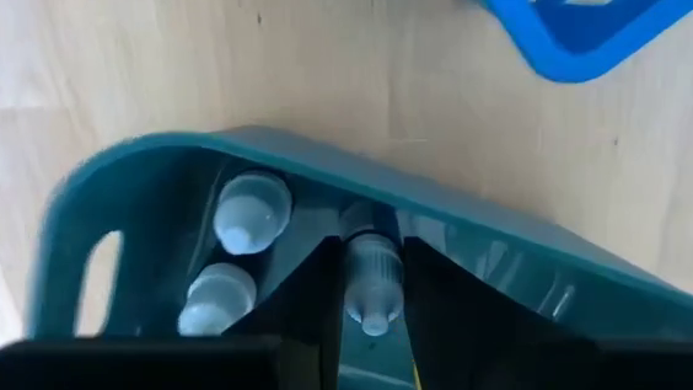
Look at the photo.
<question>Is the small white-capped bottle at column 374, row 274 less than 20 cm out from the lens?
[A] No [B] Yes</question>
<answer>B</answer>
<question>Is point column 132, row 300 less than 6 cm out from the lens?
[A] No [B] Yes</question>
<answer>A</answer>
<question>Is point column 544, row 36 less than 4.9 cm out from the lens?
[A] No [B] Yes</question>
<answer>A</answer>
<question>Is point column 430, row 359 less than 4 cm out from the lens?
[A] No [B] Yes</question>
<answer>A</answer>
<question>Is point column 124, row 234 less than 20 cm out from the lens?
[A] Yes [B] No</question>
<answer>A</answer>
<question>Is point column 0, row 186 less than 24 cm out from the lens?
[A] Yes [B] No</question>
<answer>A</answer>
